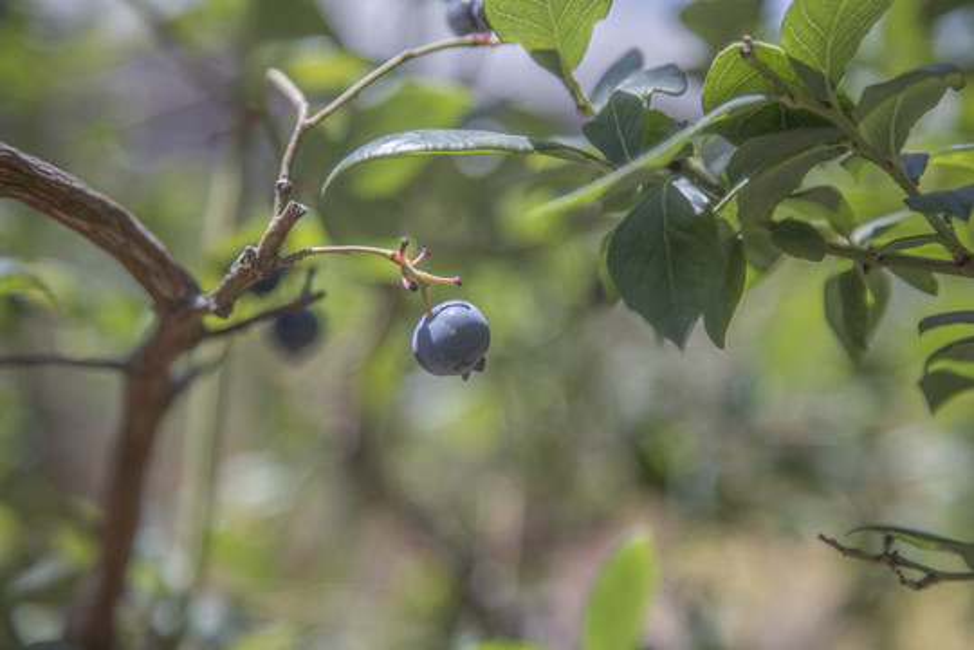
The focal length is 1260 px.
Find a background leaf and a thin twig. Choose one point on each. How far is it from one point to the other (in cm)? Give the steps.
Background leaf: at (666, 260), depth ≈ 20.4 cm
Thin twig: at (267, 315), depth ≈ 23.3 cm
Difference across the image ≈ 7.0 cm
Depth difference = 23.3 - 20.4 = 2.9 cm
Distance = √(difference across the image² + depth difference²) = √(7.0² + 2.9²) = 7.6 cm
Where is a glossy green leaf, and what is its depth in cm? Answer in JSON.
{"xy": [455, 147], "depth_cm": 20.2}
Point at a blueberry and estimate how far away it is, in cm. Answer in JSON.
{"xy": [451, 340], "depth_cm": 23.0}
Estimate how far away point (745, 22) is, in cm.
30.3
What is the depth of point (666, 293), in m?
0.20
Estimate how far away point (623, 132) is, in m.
0.21
